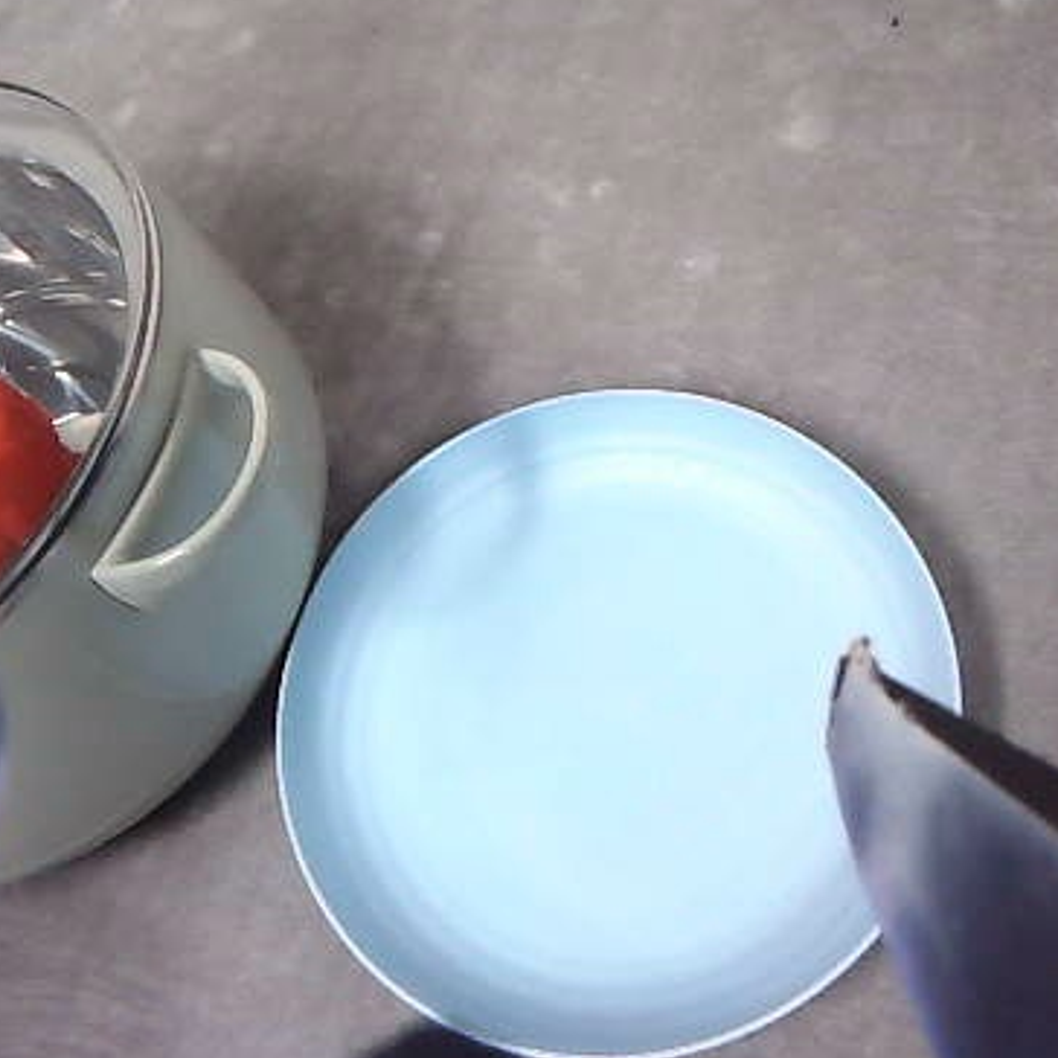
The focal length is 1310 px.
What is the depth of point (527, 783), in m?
0.395
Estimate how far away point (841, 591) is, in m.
0.385
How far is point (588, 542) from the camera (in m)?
0.425
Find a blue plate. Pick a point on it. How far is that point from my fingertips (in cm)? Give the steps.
Where the fingertips would meet: at (417, 691), depth: about 13.4 cm
Blue plate: at (617, 716), depth: about 39.5 cm
Forward = object depth - fingertip depth = 39.5 - 13.4 = 26.1 cm
Right of the fingertips: about 6.0 cm
Down from the fingertips: about 5.8 cm
Distance = sqrt(forward^2 + right^2 + down^2) = sqrt(26.1^2 + 6.0^2 + 5.8^2) = 27.4 cm
